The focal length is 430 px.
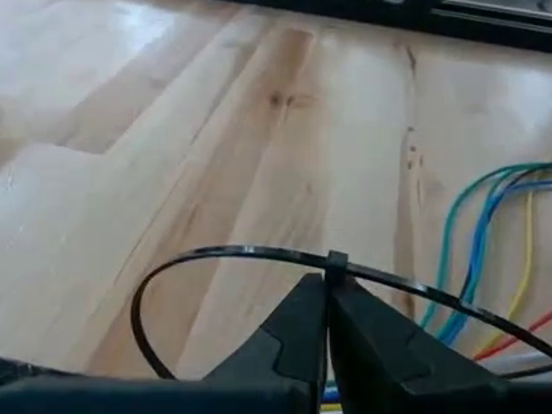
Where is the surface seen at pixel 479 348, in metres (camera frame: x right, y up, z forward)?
(0.083, -0.058, 0.170)

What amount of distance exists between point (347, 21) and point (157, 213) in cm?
38.4

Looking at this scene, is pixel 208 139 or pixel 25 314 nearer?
pixel 25 314

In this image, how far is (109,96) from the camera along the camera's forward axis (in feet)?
1.01

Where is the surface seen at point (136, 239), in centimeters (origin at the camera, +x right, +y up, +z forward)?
(-6.6, -1.6, 20.1)

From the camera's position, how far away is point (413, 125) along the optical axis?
313mm

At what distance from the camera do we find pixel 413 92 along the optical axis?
0.36 meters

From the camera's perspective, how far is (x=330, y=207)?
9.15 inches

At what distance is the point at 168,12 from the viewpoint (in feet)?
1.52

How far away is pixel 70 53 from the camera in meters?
0.36

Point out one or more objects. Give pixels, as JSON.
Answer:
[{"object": "cables", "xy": [530, 233]}, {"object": "thin black zip tie", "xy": [242, 253]}]

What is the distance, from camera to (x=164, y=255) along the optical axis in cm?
19.5

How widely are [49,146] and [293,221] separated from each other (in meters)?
0.15

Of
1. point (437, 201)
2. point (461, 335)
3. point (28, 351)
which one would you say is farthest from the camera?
point (437, 201)

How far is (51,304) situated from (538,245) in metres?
0.24

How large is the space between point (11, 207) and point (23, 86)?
140 mm

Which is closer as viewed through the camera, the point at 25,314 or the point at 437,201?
the point at 25,314

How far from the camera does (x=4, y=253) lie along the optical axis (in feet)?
0.61
